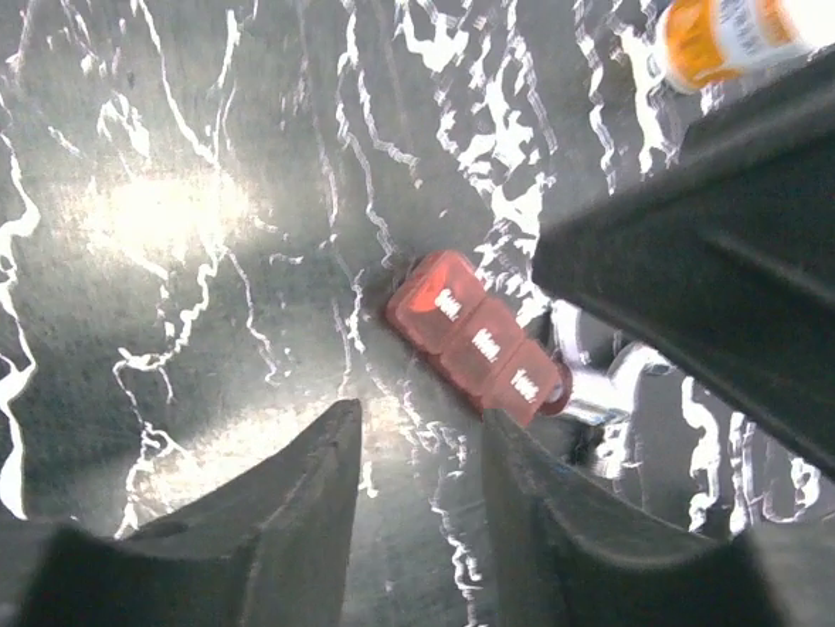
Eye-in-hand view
Question: Sideways, where's the bottle compared to the fingertips, in centimetres?
Answer: Right: 15.1 cm

Question: How far ahead of the fingertips is the bottle, measured along the gripper's pointing direction, in centimetres?
Answer: 23.1 cm

